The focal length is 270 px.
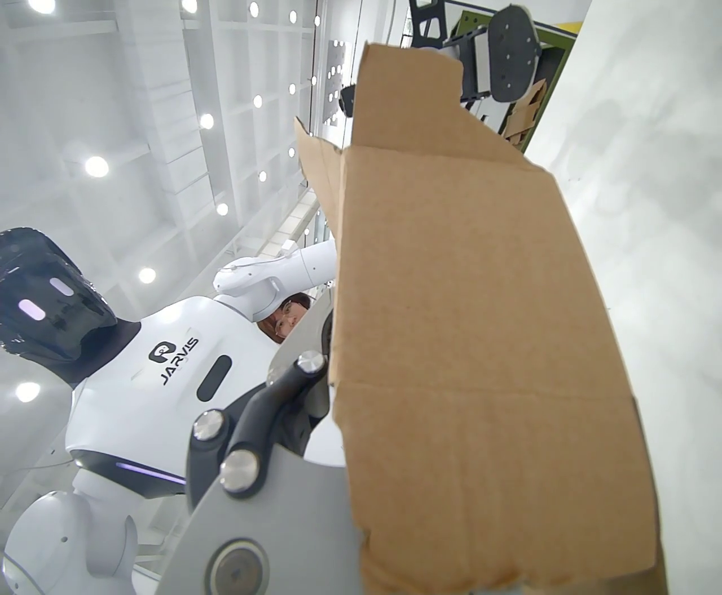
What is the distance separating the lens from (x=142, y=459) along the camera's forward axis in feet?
1.036

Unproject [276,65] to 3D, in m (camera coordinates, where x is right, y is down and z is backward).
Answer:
(-1.467, -4.455, -5.207)

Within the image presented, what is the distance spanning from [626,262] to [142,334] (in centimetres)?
62.8

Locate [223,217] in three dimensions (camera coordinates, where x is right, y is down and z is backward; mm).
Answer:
(-2525, -1373, -5369)

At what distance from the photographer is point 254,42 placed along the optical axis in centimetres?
461.8

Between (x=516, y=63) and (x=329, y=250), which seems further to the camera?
(x=329, y=250)

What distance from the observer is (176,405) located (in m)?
0.337

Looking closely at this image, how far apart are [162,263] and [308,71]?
17.717ft

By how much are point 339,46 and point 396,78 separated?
25.545 ft

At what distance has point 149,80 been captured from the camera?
137.27 inches

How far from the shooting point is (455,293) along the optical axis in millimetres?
64

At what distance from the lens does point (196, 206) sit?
476.6 centimetres

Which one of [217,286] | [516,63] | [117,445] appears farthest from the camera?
[217,286]

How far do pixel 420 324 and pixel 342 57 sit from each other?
779.5 cm

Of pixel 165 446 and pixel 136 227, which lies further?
pixel 136 227

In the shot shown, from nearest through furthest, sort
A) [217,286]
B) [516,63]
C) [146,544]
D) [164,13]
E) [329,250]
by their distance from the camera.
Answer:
[516,63] → [217,286] → [329,250] → [164,13] → [146,544]

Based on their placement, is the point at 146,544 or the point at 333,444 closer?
the point at 333,444

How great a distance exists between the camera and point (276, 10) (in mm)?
4788

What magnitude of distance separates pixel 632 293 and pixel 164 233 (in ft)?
17.813

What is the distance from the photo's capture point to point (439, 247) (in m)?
0.068

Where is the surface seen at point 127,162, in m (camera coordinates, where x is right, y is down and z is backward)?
(-3.161, -1.772, -3.692)

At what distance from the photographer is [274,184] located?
6.419 meters

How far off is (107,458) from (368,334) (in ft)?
1.445
